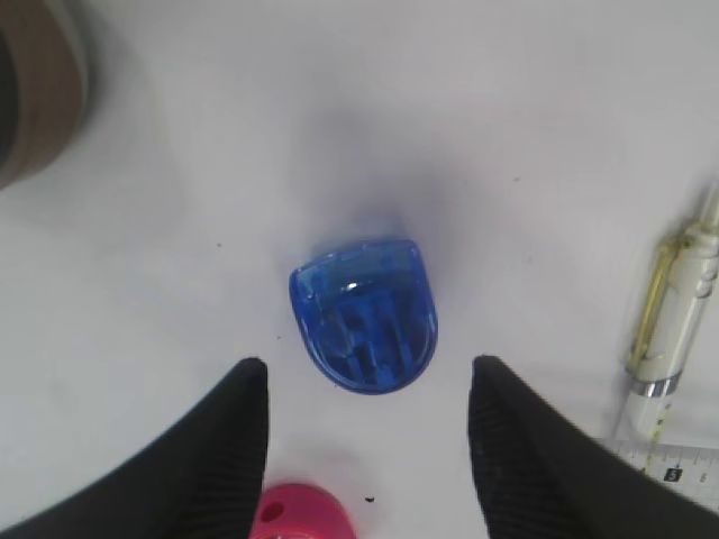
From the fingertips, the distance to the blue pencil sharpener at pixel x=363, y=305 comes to 0.03m.
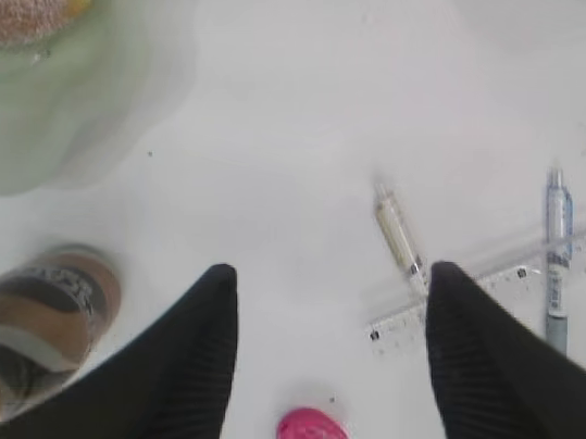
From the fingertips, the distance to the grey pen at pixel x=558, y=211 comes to 0.26m.
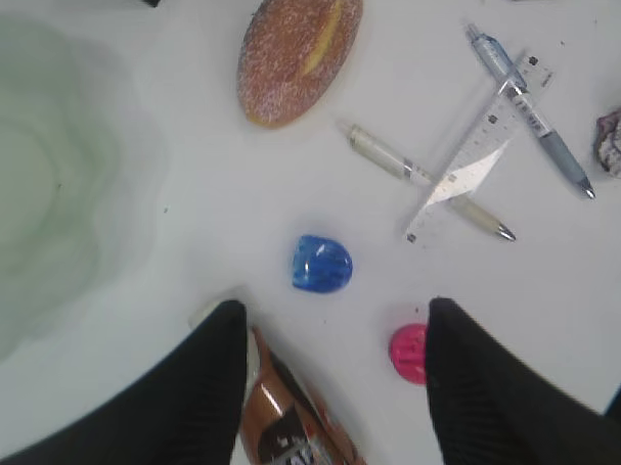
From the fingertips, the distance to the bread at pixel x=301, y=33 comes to 0.23m.
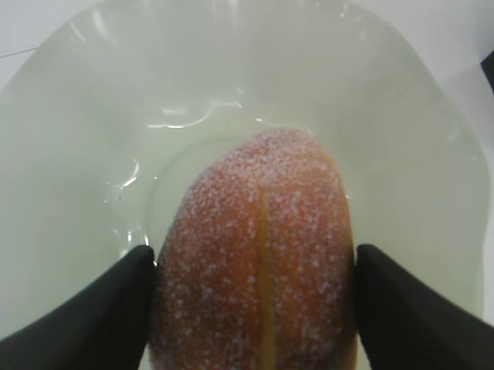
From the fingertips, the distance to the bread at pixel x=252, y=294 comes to 0.03m.
